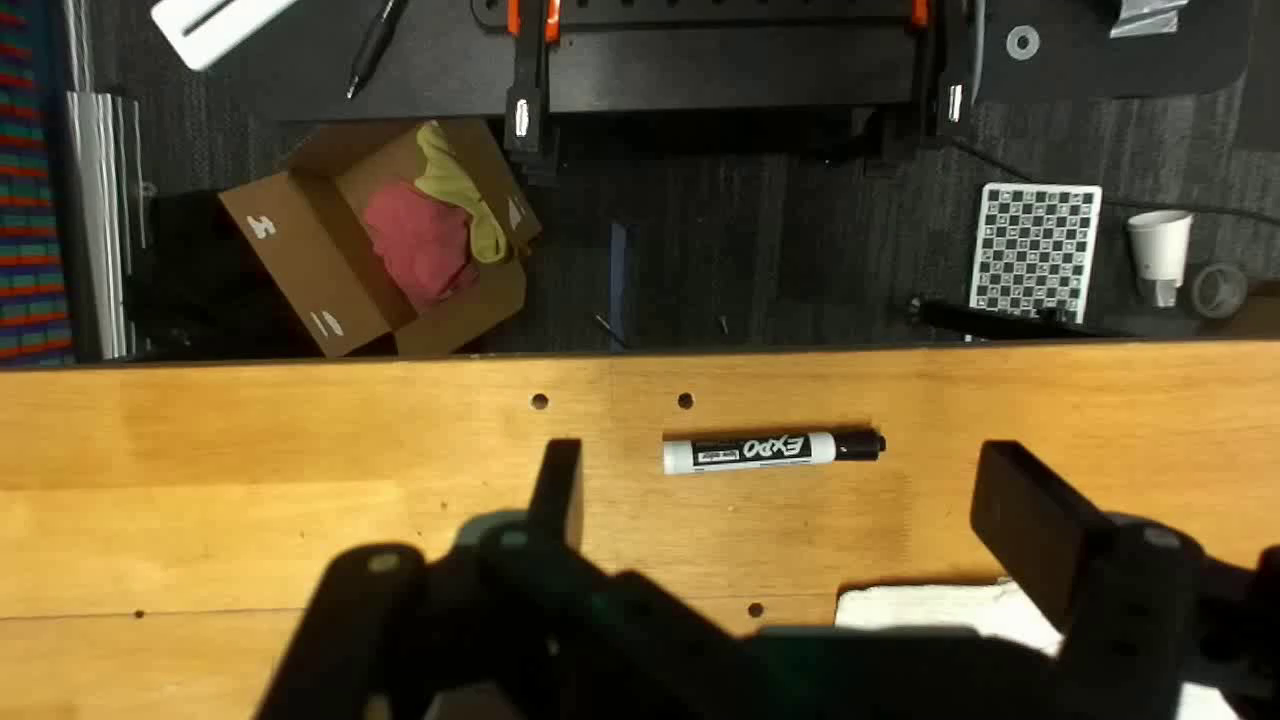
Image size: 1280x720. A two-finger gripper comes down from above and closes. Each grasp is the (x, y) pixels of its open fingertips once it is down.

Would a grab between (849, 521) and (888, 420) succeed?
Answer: No

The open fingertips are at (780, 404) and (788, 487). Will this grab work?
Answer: Yes

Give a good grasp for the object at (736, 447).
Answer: [[770, 415], [773, 477]]

